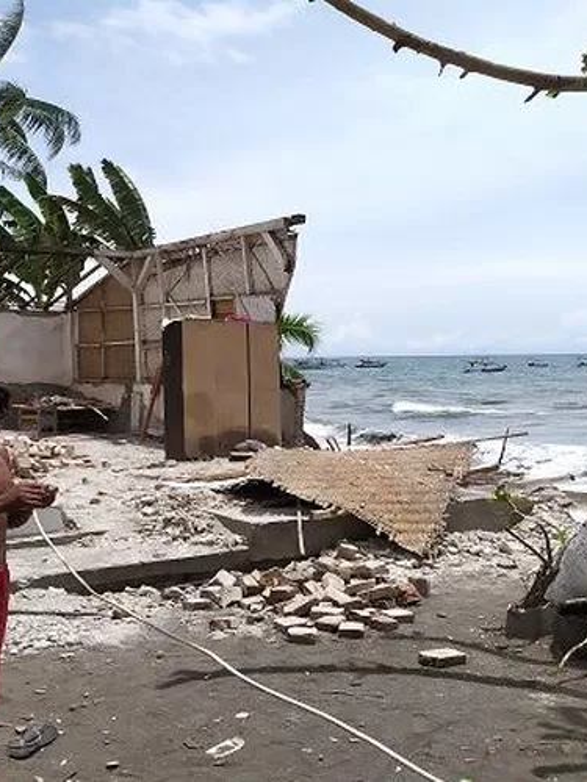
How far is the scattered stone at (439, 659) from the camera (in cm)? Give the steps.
Endpoints: (417, 659), (466, 656)
True span ≈ 25.7 cm
Apparent span = √((466 - 417)² + (659 - 656)²) = 49 px
Focal length ≈ 980 px
Distance from the camera = focal length · true span / apparent span = 980 · 25.7 / 49 = 514.0 cm
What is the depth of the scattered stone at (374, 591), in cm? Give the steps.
Endpoints: (357, 595), (396, 590)
True span ≈ 25.4 cm
Apparent span = √((396 - 357)² + (595 - 590)²) = 39 px
Distance from the camera = focal length · true span / apparent span = 980 · 25.4 / 39 = 638.3 cm
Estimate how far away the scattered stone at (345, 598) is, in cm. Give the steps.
Endpoints: (323, 589), (360, 606)
True span ≈ 25.2 cm
Apparent span = √((360 - 323)² + (606 - 589)²) = 41 px
Distance from the camera = focal length · true span / apparent span = 980 · 25.2 / 41 = 602.3 cm
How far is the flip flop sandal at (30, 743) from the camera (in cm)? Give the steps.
Endpoints: (8, 756), (58, 724)
True span ≈ 25.0 cm
Apparent span = √((58 - 8)² + (756 - 724)²) = 59 px
Distance from the camera = focal length · true span / apparent span = 980 · 25.0 / 59 = 415.3 cm
